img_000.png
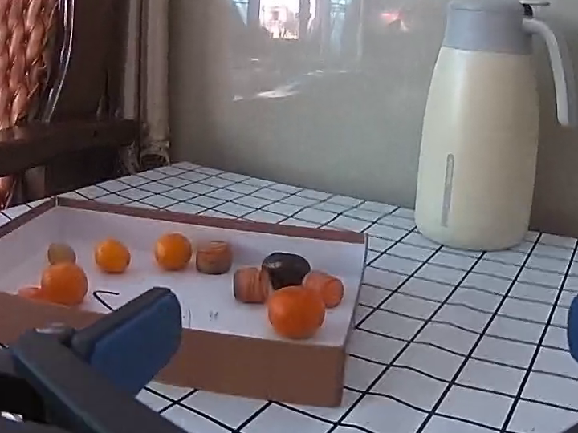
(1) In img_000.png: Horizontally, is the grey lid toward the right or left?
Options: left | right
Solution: right
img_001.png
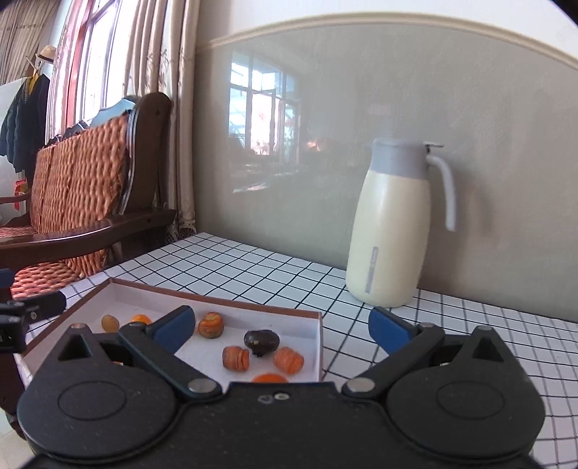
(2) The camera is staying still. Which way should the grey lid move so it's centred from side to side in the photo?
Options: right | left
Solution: left
